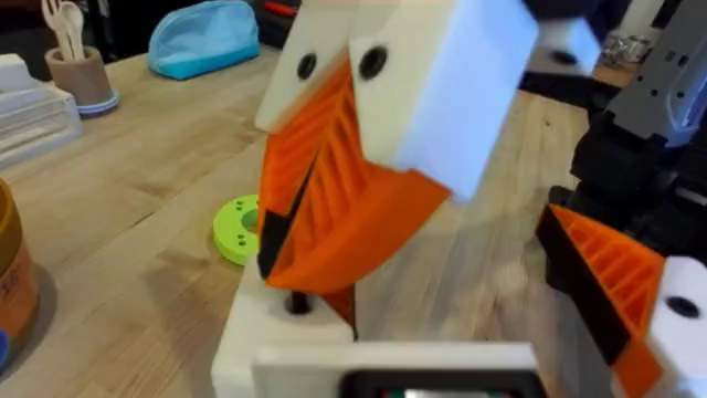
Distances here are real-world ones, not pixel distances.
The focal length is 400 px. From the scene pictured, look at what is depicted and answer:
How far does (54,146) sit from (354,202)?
475mm

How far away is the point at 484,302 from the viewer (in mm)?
377

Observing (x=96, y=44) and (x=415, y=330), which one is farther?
(x=96, y=44)

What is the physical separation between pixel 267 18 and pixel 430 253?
2.037 ft

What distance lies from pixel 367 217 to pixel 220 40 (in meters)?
0.671

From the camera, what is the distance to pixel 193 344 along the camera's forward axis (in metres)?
0.296

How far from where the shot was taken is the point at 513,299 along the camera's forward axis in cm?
38.7

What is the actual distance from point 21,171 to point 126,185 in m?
0.104

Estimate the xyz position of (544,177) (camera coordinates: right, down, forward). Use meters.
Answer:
(0.282, -0.037, 0.587)

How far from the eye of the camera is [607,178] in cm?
39.4

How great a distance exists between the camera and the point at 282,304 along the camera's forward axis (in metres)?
0.113

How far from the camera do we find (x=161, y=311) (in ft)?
1.030

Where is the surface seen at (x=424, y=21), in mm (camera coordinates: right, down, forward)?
(20, -50, 111)

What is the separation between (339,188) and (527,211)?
44.3 cm

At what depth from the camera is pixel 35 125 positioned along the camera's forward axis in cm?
44.1

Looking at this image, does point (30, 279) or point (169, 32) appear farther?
point (169, 32)

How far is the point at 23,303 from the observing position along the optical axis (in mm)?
256

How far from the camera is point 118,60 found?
2571 mm

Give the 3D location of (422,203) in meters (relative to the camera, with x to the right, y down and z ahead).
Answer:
(0.021, 0.000, 0.118)

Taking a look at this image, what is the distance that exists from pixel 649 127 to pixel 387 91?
37.0 centimetres

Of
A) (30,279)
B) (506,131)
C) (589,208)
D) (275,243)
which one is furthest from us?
(506,131)

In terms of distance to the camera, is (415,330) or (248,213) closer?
(415,330)

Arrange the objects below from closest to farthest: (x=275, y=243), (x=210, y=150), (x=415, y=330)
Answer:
(x=275, y=243) → (x=415, y=330) → (x=210, y=150)
